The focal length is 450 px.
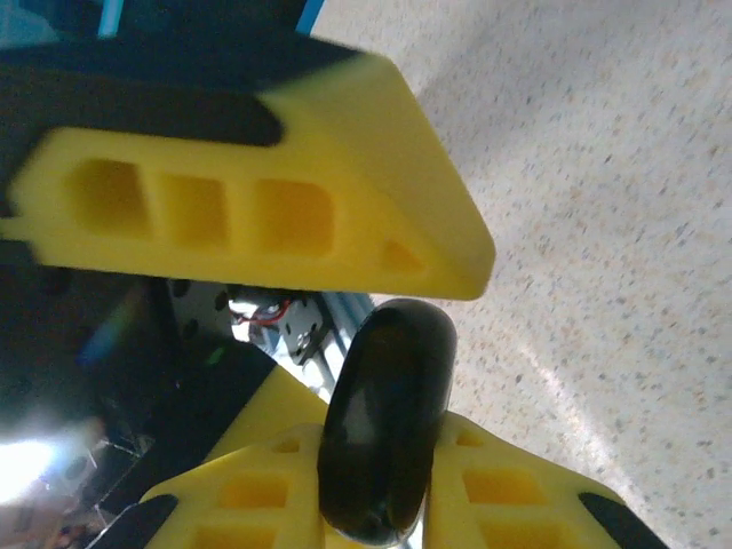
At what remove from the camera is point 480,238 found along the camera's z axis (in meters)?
0.070

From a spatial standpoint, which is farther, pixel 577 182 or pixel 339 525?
pixel 577 182

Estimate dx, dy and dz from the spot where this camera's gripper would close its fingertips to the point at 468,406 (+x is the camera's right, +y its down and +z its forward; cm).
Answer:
(6.3, 4.7, 19.4)

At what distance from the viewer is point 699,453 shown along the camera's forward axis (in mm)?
189

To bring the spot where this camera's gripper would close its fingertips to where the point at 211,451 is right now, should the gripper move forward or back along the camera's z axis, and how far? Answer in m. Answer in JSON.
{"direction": "forward", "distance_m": 0.019}

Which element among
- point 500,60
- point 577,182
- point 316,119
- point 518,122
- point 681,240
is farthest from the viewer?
point 500,60

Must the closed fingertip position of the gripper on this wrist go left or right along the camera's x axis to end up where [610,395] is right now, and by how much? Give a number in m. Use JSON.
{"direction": "right", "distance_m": 0.119}

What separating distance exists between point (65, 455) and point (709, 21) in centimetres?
30.4

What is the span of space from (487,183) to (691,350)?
0.156 m

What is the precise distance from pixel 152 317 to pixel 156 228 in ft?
0.219

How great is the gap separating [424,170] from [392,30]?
1.382ft

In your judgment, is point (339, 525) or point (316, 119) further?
point (339, 525)

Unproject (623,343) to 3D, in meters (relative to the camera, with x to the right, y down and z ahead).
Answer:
(0.126, 0.032, 0.219)

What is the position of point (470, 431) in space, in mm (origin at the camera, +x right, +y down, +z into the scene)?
(19, 28, 82)

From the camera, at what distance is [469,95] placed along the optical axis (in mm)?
328

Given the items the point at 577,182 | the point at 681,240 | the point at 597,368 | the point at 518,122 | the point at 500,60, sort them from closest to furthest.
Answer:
the point at 681,240, the point at 597,368, the point at 577,182, the point at 518,122, the point at 500,60

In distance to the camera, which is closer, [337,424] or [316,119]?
[316,119]

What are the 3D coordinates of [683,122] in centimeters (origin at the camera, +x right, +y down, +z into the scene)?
(15.2, -7.5, 21.3)

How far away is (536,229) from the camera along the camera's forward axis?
268 mm

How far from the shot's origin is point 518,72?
29.6 cm

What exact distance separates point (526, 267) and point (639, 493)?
0.419 ft

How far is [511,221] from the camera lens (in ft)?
0.928

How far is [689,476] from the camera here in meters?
0.190

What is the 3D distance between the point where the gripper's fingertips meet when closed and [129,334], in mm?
66

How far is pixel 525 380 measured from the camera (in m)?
0.258

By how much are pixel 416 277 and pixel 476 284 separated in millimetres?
11

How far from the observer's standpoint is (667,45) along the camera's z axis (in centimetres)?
22.4
